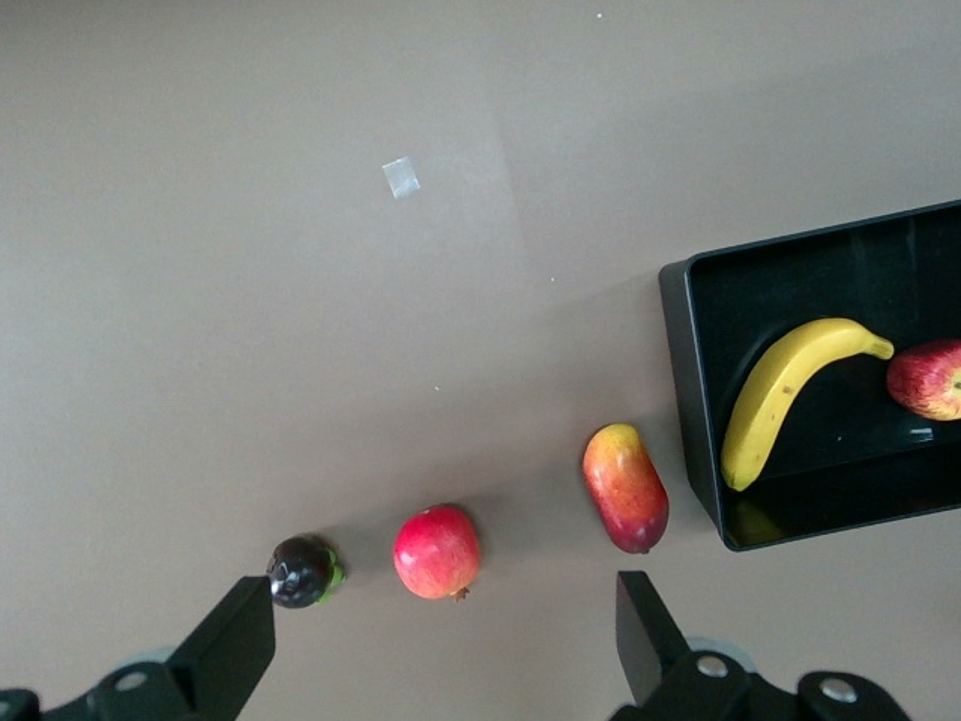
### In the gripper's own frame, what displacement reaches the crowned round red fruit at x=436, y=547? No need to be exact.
The TCP reaches the crowned round red fruit at x=436, y=547 after a tool-frame translation of 3 cm left, 12 cm down and 33 cm forward.

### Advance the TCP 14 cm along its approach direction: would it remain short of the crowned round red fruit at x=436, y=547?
yep

